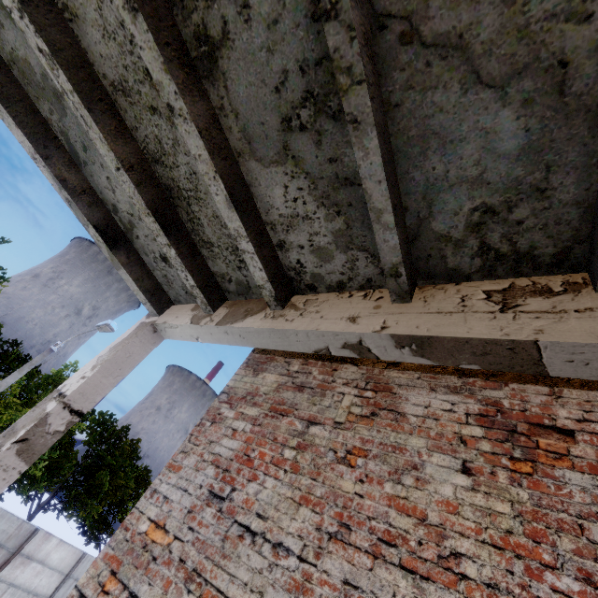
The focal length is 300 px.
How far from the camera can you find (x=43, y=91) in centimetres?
291

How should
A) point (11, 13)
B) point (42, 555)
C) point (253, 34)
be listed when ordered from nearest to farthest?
point (253, 34), point (11, 13), point (42, 555)

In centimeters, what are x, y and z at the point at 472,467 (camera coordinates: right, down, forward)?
(118, 115, 203)

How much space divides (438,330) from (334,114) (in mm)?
1691

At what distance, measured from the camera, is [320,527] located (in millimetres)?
2059

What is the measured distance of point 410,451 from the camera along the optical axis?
7.40 ft

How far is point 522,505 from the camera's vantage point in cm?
178

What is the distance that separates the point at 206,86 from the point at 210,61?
0.17 meters

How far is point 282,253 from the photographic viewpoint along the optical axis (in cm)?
302

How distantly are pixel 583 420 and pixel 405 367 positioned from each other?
126cm

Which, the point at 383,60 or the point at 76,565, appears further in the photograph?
the point at 76,565

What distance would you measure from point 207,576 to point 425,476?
165 cm

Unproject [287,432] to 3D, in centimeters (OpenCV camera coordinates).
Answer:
(-11, 124, 278)

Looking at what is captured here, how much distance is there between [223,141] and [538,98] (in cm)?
213

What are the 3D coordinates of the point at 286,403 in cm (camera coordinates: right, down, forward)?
(-13, 107, 307)

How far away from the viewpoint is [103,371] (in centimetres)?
353

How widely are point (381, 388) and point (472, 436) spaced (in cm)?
81

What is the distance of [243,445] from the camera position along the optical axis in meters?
2.84

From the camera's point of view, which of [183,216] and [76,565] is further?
[76,565]

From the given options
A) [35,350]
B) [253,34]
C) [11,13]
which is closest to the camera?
[253,34]

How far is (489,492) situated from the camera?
6.20 ft

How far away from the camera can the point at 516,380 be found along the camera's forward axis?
241cm

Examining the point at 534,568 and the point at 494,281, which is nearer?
the point at 534,568
